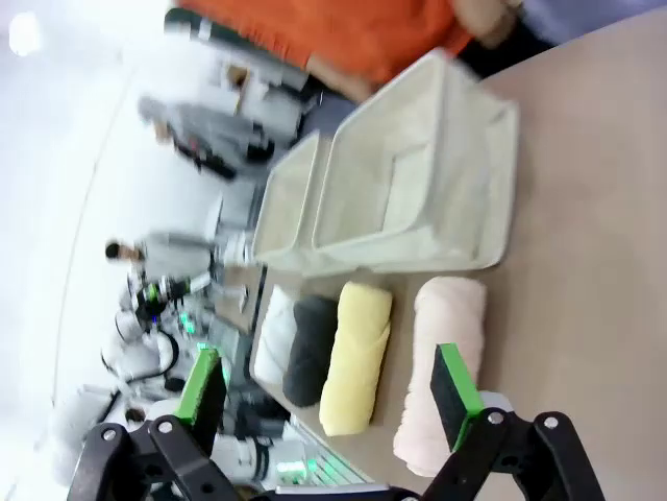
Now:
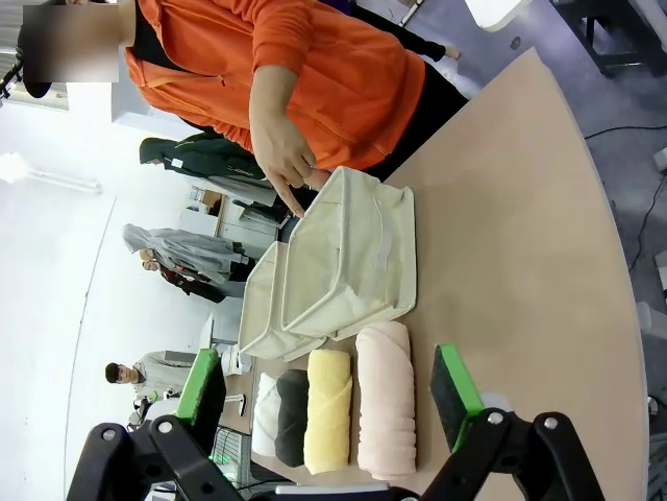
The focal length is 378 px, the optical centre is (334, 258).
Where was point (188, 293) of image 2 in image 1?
[199, 171]
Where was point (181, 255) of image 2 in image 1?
[197, 133]
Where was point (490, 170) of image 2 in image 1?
[636, 120]
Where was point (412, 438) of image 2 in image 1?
hidden
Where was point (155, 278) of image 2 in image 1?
[167, 153]
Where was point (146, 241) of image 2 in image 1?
[162, 116]
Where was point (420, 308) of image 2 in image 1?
[507, 266]
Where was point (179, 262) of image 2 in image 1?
[194, 139]
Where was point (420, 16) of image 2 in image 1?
out of view
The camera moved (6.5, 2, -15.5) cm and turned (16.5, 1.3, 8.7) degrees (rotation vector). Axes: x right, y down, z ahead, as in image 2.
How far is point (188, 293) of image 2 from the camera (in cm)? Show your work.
Same point in image 1: (199, 171)
Lens distortion: too large to triangulate
Estimated depth ~ 502.1 cm
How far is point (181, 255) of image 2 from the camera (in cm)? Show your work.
Same point in image 1: (197, 133)
Lens distortion: too large to triangulate
Estimated depth ~ 262.0 cm
